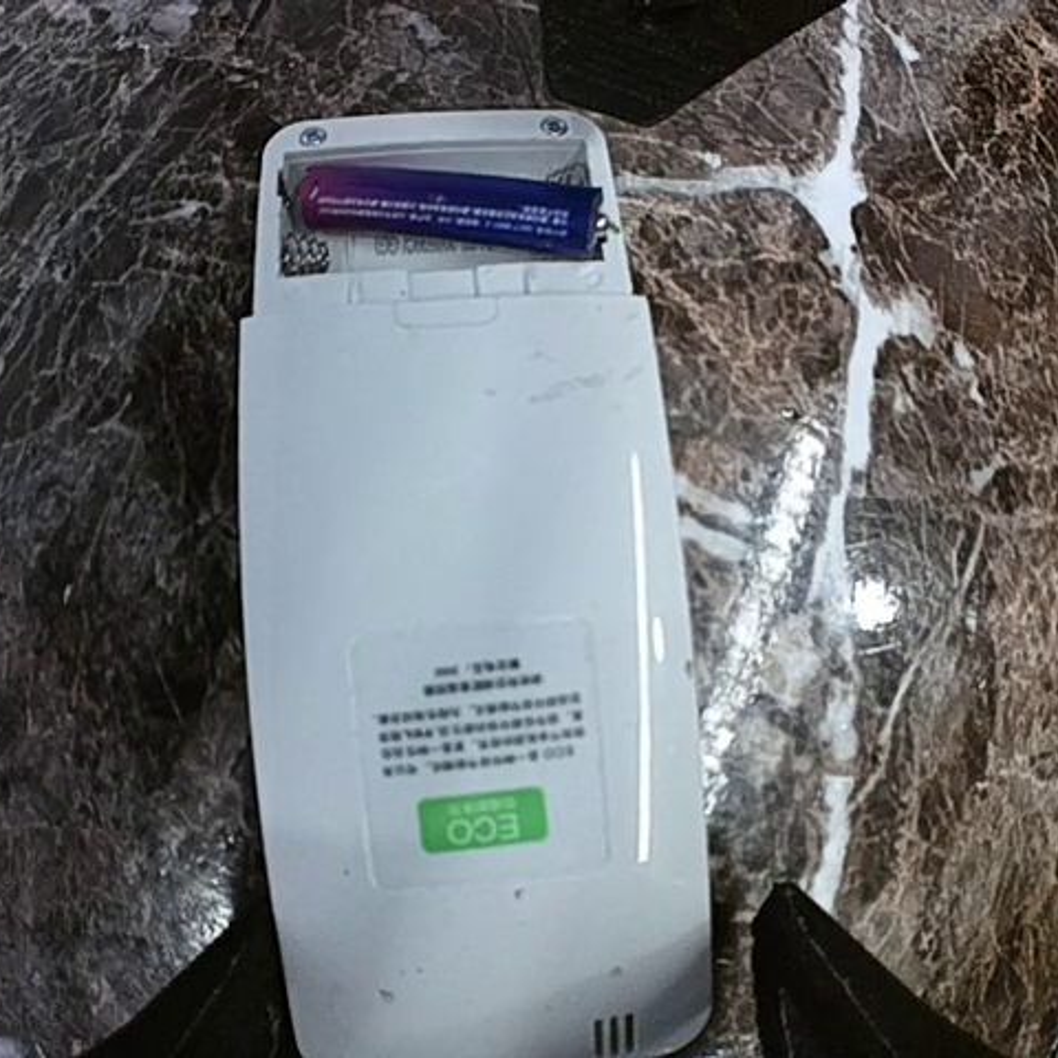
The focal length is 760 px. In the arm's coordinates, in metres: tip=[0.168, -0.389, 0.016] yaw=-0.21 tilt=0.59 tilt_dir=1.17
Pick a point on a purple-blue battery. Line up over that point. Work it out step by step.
Purple-blue battery: at (494, 210)
Spot straight below the gripper: (530, 932)
Gap right in the image ≈ -0.005 m
Gap up in the image ≈ 0.096 m
Image right, in the arm's axes = (cos(yaw), sin(yaw)) = (cos(-0.21), sin(-0.21)) = (0.978, -0.208)
Image up, in the arm's axes = (-sin(yaw), cos(yaw)) = (0.208, 0.978)
Move = gap right · image right + gap up · image up = -0.005 · (0.978, -0.208) + 0.096 · (0.208, 0.978) = (0.015, 0.095) m
Goal = tip + move = (0.168, -0.389) + (0.015, 0.095) = (0.183, -0.294) m
Distance to move = √(0.015² + 0.095²) = 0.096 m
Already lined up (within 0.02 m)? 0.096 ≥ 0.02, so no
